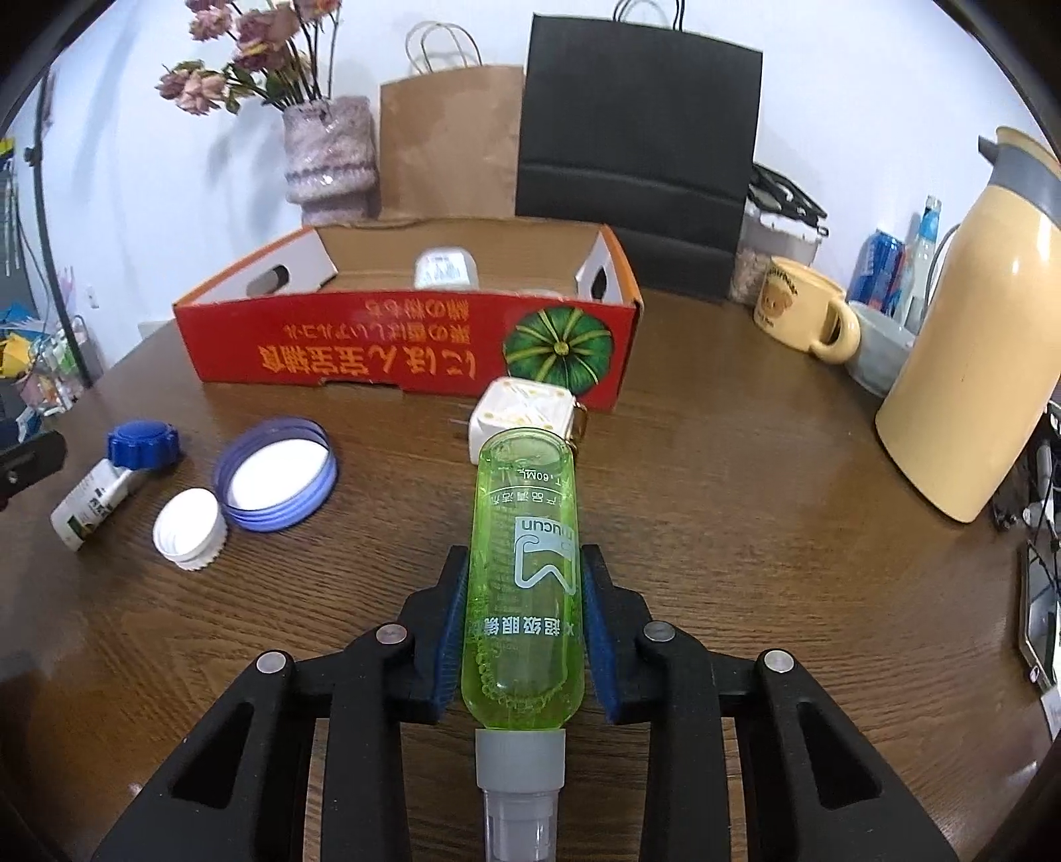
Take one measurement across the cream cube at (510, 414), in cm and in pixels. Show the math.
Actual size ≈ 5.3 cm
Edge pixels: (468, 425), (575, 398)
Size in pixels = √((575 - 468)² + (425 - 398)²) = 110 px
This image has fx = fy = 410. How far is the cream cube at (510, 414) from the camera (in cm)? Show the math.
Depth = focal length · actual size / size in pixels = 410 · 5.3 / 110 = 19.8 cm
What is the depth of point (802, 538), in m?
0.17
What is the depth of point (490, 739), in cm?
7.5
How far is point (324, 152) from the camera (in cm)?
36.6
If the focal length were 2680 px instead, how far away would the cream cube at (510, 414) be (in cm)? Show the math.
Depth = focal length · actual size / size in pixels = 2680 · 5.3 / 110 = 129.1 cm
